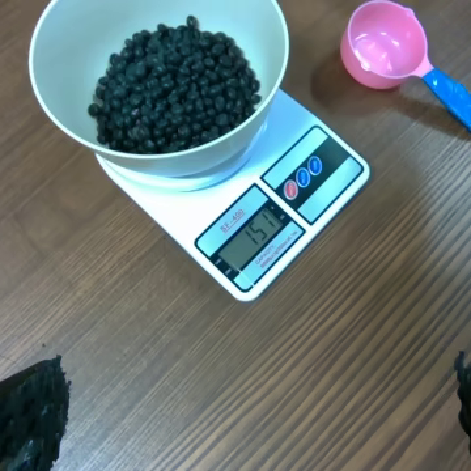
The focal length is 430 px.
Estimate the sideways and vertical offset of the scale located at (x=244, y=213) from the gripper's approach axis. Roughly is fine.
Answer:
Left: 1 inch, down: 2 inches.
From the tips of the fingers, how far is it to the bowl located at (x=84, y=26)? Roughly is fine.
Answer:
12 inches.
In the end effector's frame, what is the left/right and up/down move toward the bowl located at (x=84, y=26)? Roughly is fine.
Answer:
Move 5 inches to the left and 3 inches up.
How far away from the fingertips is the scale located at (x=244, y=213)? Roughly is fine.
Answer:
9 inches.
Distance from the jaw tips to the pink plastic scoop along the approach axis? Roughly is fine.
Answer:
14 inches.
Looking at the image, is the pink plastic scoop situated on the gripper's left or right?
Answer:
Right.
